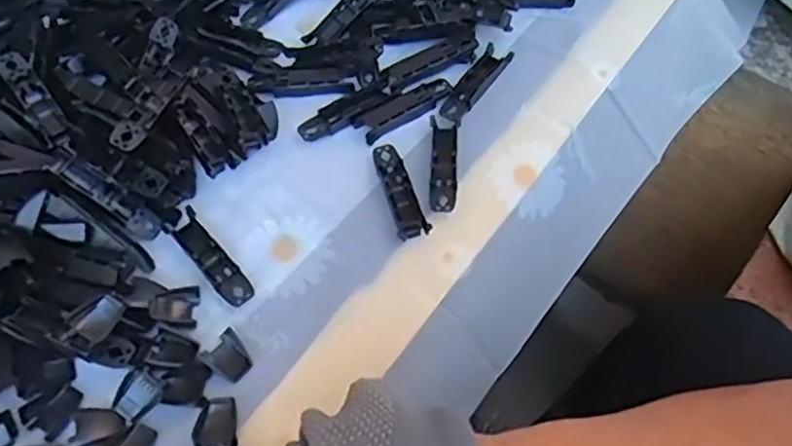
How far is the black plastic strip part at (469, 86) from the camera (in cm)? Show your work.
Edge pixels: (496, 57), (439, 127)
Actual span: about 5.6 cm
Span in pixels = sqrt((496 - 439)^2 + (127 - 57)^2) = 90 px
Focal length: about 720 px
Depth = focal length * actual span / span in pixels = 720 * 5.6 / 90 = 44.8 cm
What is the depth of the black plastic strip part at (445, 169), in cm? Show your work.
Edge pixels: (436, 115), (436, 212)
Actual span: about 5.6 cm
Span in pixels = 212 - 115 = 97 px
Depth = focal length * actual span / span in pixels = 720 * 5.6 / 97 = 41.6 cm
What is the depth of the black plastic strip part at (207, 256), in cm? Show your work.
Edge pixels: (186, 211), (253, 296)
Actual span: about 5.6 cm
Span in pixels = sqrt((253 - 186)^2 + (296 - 211)^2) = 108 px
Depth = focal length * actual span / span in pixels = 720 * 5.6 / 108 = 37.3 cm
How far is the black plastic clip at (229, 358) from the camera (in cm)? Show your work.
Edge pixels: (220, 336), (250, 368)
Actual span: about 2.2 cm
Span in pixels = sqrt((250 - 220)^2 + (368 - 336)^2) = 44 px
Depth = focal length * actual span / span in pixels = 720 * 2.2 / 44 = 36.0 cm
